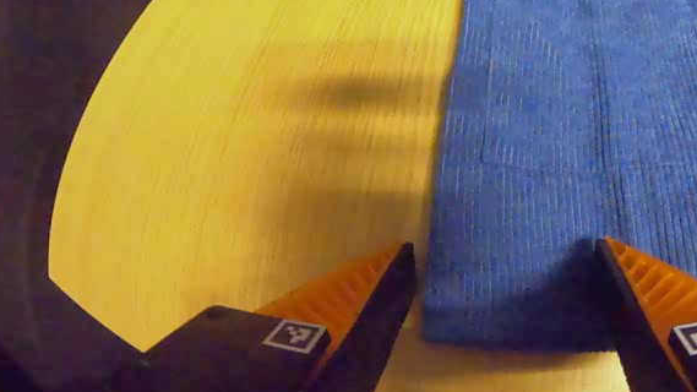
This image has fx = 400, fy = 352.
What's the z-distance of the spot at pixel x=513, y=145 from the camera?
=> 14.8 centimeters from the camera.
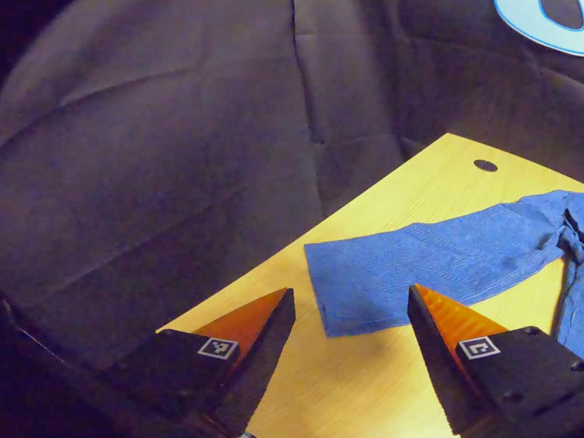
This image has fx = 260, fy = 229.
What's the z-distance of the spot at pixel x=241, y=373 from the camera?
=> 7.3 centimeters from the camera.
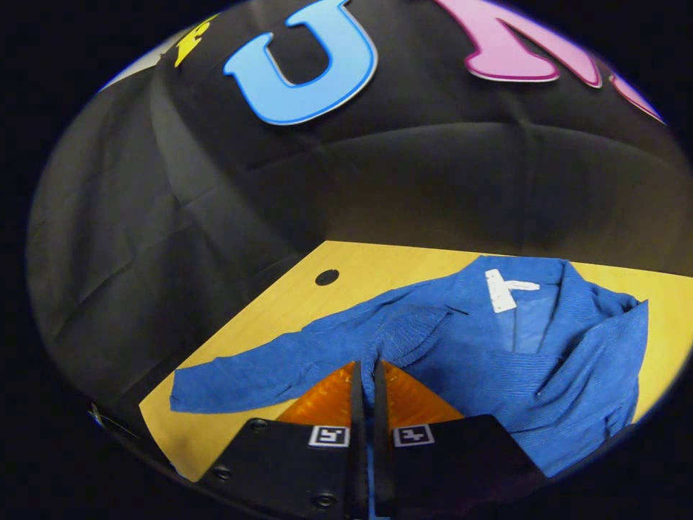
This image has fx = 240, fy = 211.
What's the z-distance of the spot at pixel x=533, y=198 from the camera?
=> 25.0 centimeters from the camera.
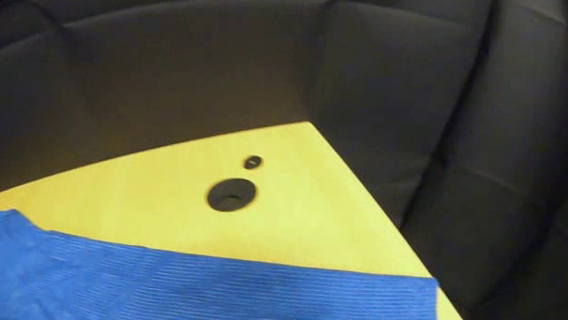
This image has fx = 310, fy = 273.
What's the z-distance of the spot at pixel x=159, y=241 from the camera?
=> 27.6 centimeters from the camera.
